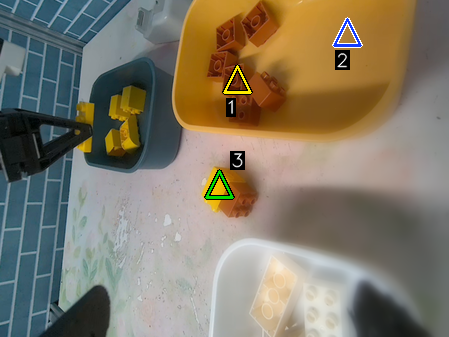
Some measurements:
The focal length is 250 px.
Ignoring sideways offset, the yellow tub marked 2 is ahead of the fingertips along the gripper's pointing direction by 8 inches.
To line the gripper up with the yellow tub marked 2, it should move 5 inches to the right and 3 inches up.
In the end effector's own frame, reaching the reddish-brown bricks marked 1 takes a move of 1 inch to the right, 1 inch up and 10 inches forward.
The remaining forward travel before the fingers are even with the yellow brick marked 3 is 7 inches.
